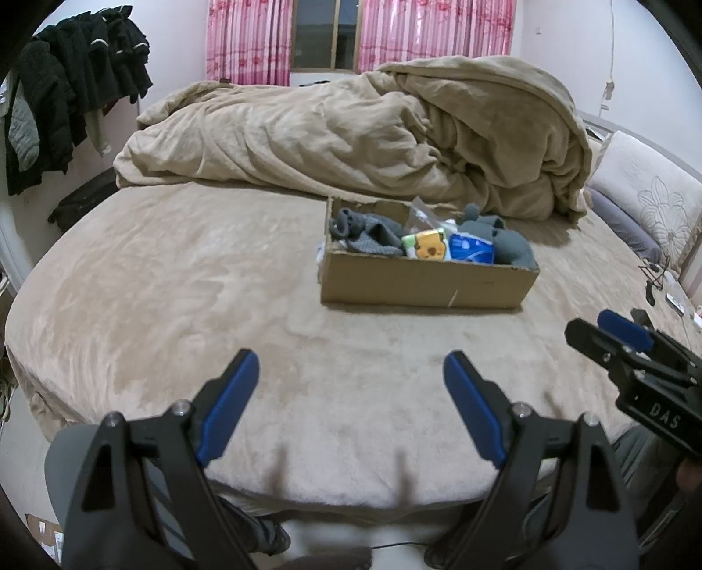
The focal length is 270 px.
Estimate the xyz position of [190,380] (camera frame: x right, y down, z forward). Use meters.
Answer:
(-0.142, 0.086, 0.199)

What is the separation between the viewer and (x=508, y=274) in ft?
0.85

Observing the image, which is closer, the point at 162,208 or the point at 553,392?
the point at 553,392

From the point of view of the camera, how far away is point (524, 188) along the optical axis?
0.48m

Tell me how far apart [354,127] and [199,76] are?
283.4cm

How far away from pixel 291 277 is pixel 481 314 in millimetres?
229

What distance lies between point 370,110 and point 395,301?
35.4cm

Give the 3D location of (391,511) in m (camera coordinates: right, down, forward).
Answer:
(0.033, 0.177, 0.152)

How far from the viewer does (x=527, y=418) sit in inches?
2.52

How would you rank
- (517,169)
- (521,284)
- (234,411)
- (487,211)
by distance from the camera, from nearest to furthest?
(234,411) < (521,284) < (517,169) < (487,211)

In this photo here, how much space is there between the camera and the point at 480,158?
0.43m

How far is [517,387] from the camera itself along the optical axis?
0.727ft

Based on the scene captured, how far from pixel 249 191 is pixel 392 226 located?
1.070ft

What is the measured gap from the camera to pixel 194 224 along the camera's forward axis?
1.251 feet

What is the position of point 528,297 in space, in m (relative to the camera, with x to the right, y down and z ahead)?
(0.258, 0.019, 0.325)

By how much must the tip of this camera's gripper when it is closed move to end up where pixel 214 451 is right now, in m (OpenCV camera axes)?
(-0.041, 0.017, -0.067)

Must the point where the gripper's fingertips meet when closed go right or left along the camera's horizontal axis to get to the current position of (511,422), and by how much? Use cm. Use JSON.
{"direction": "right", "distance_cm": 5.2}

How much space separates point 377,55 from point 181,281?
107.59 inches

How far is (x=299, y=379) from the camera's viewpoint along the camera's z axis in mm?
217

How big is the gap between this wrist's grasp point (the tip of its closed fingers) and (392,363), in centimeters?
12.0

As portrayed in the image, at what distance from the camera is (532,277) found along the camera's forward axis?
0.874ft

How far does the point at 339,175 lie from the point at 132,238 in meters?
0.38

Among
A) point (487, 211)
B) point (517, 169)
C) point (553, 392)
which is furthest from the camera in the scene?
point (487, 211)

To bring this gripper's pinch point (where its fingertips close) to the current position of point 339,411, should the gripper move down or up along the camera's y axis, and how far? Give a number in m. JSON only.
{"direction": "down", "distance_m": 0.069}

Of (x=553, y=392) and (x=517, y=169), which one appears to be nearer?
(x=553, y=392)

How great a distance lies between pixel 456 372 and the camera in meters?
0.10

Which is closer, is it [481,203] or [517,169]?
[517,169]
